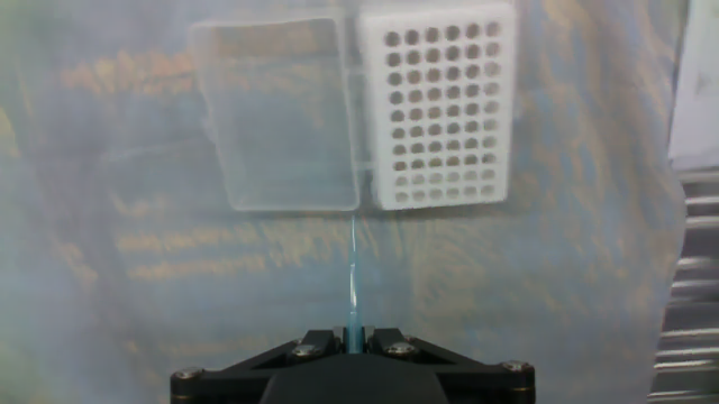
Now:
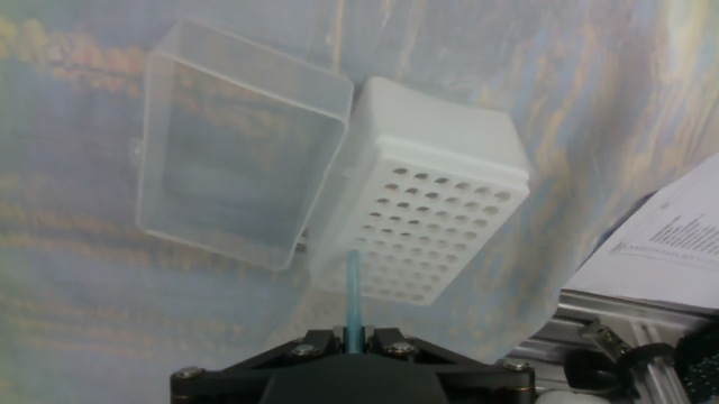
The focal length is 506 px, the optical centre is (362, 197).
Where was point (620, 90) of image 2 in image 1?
out of view
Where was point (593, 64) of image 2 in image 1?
out of view
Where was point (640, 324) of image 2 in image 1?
out of view
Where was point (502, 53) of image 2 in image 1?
out of view
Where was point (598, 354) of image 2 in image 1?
out of view
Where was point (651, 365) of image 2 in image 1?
out of view
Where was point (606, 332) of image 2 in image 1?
out of view
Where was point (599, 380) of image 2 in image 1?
out of view
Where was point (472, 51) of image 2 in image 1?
out of view
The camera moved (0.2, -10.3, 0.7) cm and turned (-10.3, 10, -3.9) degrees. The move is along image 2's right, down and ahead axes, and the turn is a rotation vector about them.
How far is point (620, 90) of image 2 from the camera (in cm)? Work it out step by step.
In image 1: out of view, so can't triangulate
Depth ≈ 26.1 cm
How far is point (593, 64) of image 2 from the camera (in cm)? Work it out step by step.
In image 1: out of view, so can't triangulate
Depth ≈ 25.1 cm
